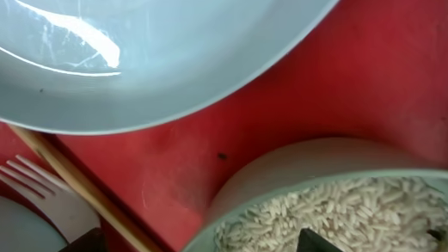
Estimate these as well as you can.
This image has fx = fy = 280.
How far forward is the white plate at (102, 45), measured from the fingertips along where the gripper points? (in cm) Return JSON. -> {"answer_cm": 2.9}
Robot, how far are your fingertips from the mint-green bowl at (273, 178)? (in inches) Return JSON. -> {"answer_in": 1.3}
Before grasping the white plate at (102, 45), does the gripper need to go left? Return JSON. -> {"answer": true}
